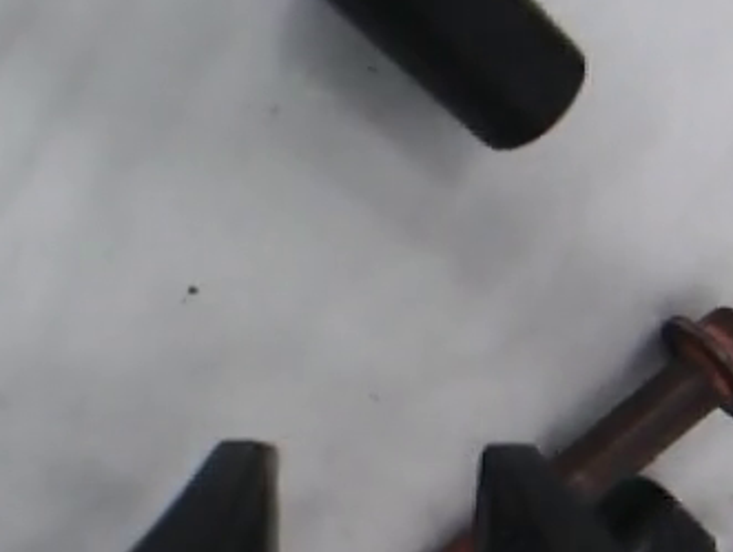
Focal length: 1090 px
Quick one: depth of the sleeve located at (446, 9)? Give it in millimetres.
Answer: It's about 122 millimetres away.
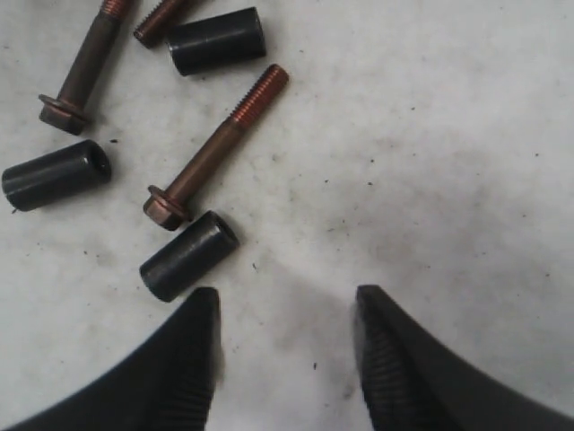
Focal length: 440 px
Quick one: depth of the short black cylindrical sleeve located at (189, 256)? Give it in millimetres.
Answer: It's about 160 millimetres away.
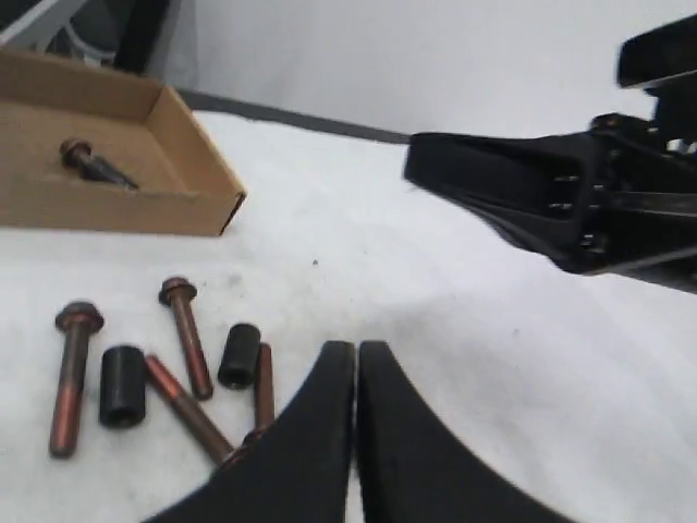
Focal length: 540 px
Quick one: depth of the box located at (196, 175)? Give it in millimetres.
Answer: It's about 398 millimetres away.
